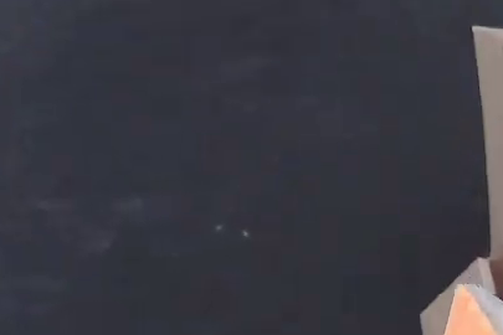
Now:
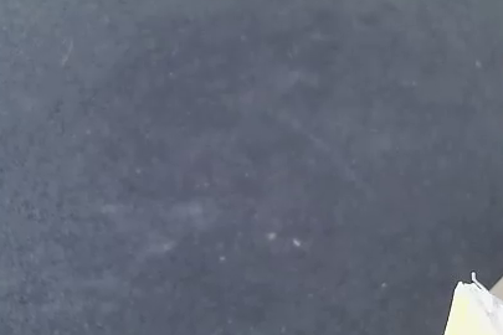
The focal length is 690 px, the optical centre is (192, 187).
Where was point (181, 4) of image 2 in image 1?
out of view
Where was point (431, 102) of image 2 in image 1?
[394, 84]
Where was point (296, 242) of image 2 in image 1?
[245, 234]
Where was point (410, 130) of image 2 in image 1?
[370, 115]
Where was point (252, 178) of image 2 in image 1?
[198, 168]
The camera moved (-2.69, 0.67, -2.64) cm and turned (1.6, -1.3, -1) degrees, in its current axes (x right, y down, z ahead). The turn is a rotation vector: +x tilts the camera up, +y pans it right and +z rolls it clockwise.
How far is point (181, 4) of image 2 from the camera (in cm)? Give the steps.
In image 1: out of view, so can't triangulate
Estimated depth ≈ 54.9 cm
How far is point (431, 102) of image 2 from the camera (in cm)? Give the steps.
In image 1: (394, 84)
Lens distortion: too large to triangulate
Estimated depth ≈ 50.9 cm
